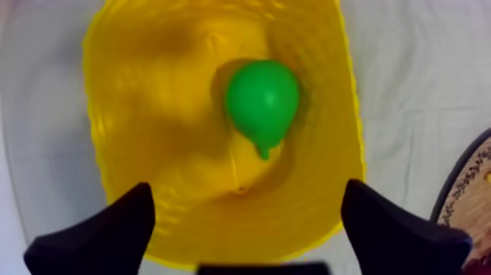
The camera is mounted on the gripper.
The distance between the lens and the basket @ 131,110 is 23.3 centimeters.
The pear @ 263,99 measures 6.6 centimeters across.
